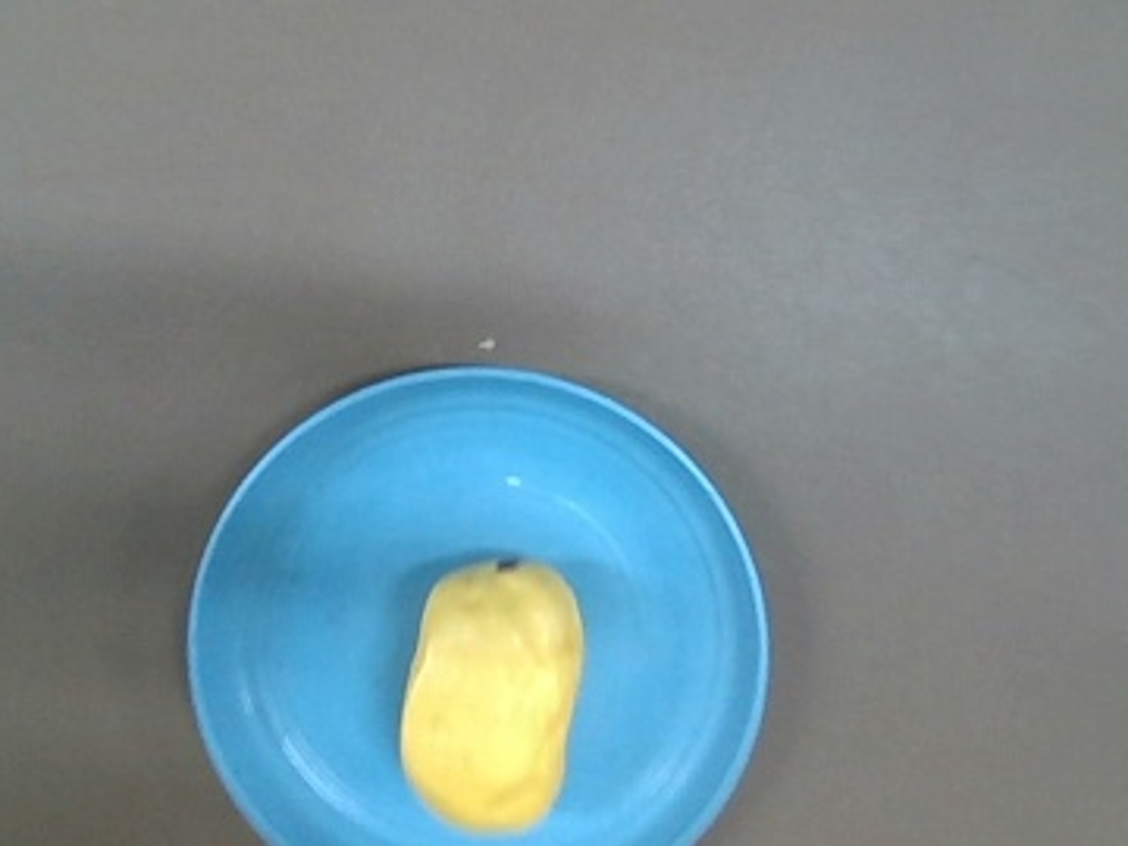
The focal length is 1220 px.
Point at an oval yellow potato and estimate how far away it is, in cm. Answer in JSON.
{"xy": [490, 694], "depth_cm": 37.6}
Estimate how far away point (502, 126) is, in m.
0.406
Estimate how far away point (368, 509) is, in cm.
41.8
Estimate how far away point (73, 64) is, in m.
0.407
